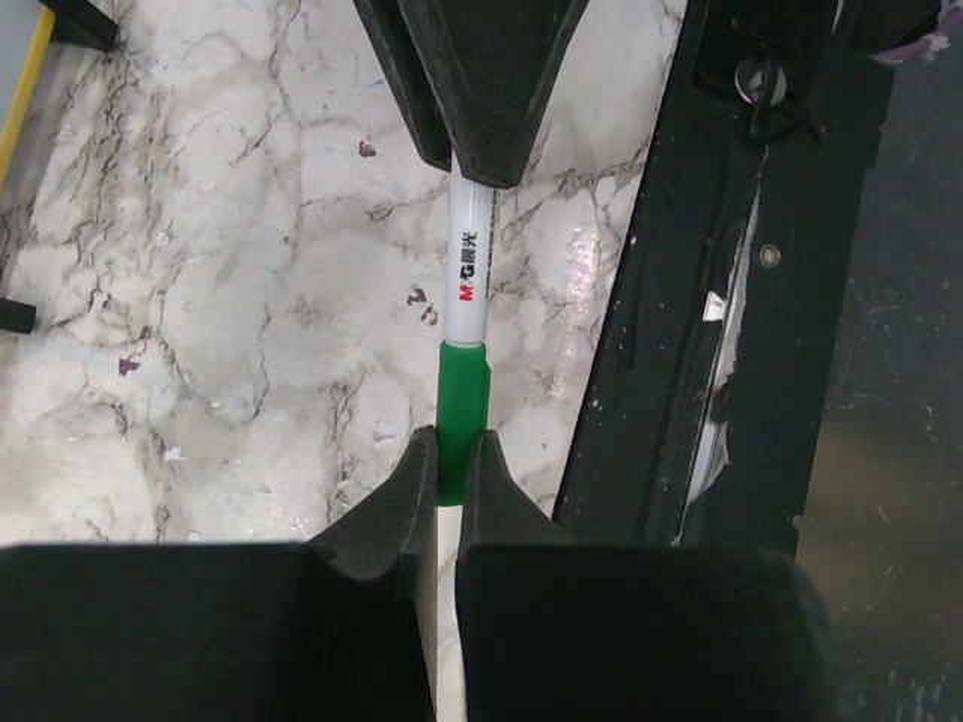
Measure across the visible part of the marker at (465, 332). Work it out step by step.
True size ≈ 7.4 cm
Edges: (458, 503), (473, 182)
Size in the image = √((473 − 458)² + (503 − 182)²) = 321 px
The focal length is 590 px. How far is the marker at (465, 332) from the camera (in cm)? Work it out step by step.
Depth = focal length × true size / size in the image = 590 × 7.4 / 321 = 13.6 cm
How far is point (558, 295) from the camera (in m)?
0.298
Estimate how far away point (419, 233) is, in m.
0.292
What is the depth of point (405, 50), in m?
0.116
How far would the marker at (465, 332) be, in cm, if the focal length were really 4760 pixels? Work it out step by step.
Depth = focal length × true size / size in the image = 4760 × 7.4 / 321 = 109.7 cm
